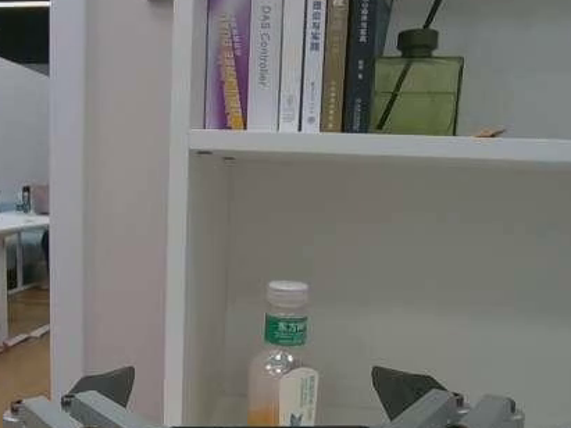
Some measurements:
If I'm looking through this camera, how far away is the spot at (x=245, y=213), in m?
roughly 0.733 metres
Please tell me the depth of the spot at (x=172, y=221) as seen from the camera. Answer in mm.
roughly 497 millimetres
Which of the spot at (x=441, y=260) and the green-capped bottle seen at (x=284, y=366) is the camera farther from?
the spot at (x=441, y=260)
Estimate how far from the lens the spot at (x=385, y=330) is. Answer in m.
roughly 0.731 metres
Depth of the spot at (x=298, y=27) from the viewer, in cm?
roughly 53.2 centimetres
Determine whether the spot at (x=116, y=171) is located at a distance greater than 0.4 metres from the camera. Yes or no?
yes
